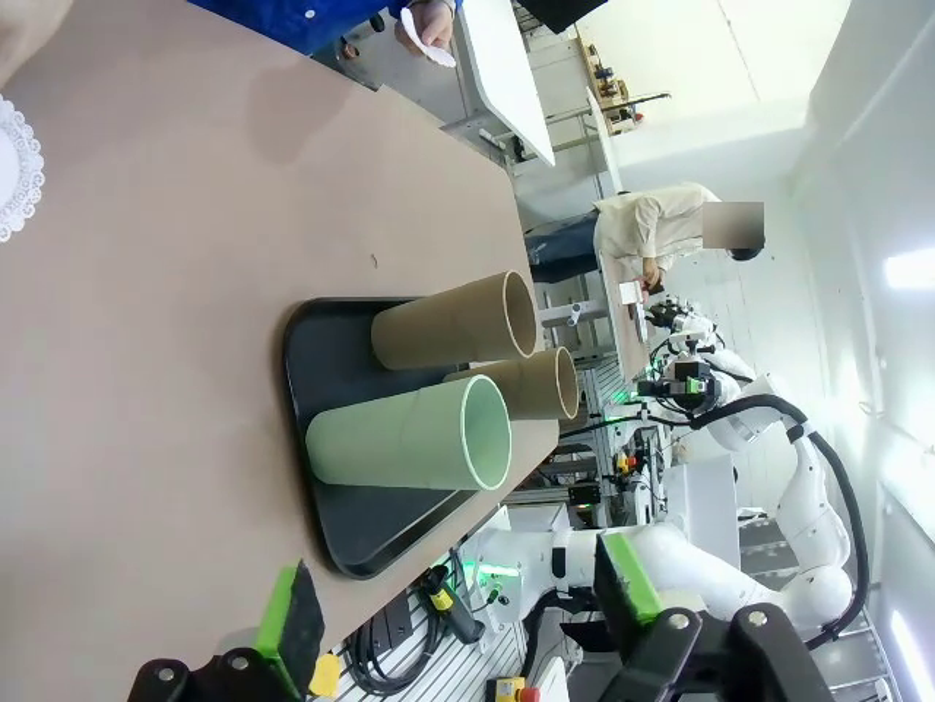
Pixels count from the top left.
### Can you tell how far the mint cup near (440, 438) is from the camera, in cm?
36.3 centimeters or so.

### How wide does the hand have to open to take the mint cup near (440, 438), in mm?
Something like 70 millimeters.

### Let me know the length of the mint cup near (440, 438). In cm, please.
Around 17.0 centimeters, longest side.

